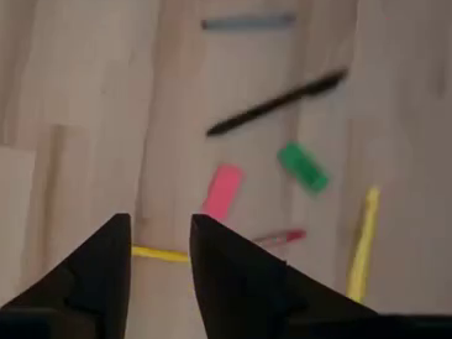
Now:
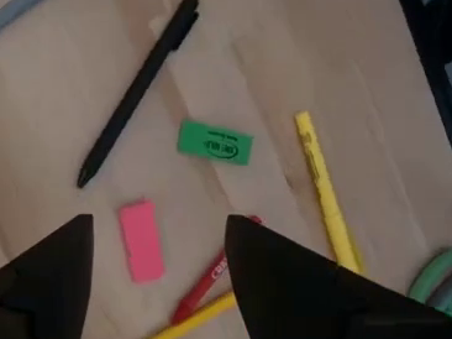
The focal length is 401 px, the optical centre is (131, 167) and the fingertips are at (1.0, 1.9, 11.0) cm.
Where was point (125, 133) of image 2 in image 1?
[249, 124]
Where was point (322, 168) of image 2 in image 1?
[368, 233]
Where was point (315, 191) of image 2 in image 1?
[355, 244]
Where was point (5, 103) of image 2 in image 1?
[197, 66]
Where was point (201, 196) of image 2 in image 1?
[276, 194]
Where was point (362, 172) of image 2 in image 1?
[398, 259]
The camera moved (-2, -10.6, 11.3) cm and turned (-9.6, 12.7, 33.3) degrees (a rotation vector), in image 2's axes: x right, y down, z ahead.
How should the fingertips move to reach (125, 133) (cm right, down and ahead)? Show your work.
In image 1: (249, 124)
Lens distortion: small
With the camera's turn undone = (249, 124) rotated by (9.6, -12.7, -33.3) degrees = (102, 26)
Disparity in y = 26 - 133 = -107 px
Pixels from centre = 26 - 167 = -141 px
Depth = (focal length * move down - pixels from centre * move ahead) / disparity = (401 * (-10.6) - (-141) * 11.3) / (-107) = (-4250.6 - (-1593.3)) / (-107) = -2657.3 / (-107) = 24.8 cm
Right of the camera = (x - centre x) * depth / focal length = (125 - 131) * 24.8 / 401 = -0.4 cm
Down from the camera = (y - centre y) * depth / focal length = (133 - 167) * 24.8 / 401 = -2.1 cm
From the fingertips = (right, down, depth) - fingertips = (-0.4, -2.1, 24.8) - (1.0, 1.9, 11.0) = (-1.4, -4.0, 13.8) cm
Between the fingers? no
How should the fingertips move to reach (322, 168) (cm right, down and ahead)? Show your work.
In image 1: (368, 233)
Lens distortion: small
With the camera's turn undone = (368, 233) rotated by (9.6, -12.7, -33.3) degrees = (246, 61)
Disparity in y = 61 - 168 = -107 px
Pixels from centre = 61 - 167 = -106 px
Depth = (focal length * move down - pixels from centre * move ahead) / disparity = (401 * (-10.6) - (-106) * 11.3) / (-107) = (-4250.6 - (-1197.8)) / (-107) = -3052.8 / (-107) = 28.5 cm
Right of the camera = (x - centre x) * depth / focal length = (322 - 131) * 28.5 / 401 = 13.6 cm
Down from the camera = (y - centre y) * depth / focal length = (168 - 167) * 28.5 / 401 = 0.1 cm
From the fingertips = (right, down, depth) - fingertips = (13.6, 0.1, 28.5) - (1.0, 1.9, 11.0) = (12.6, -1.8, 17.5) cm
Between the fingers? no
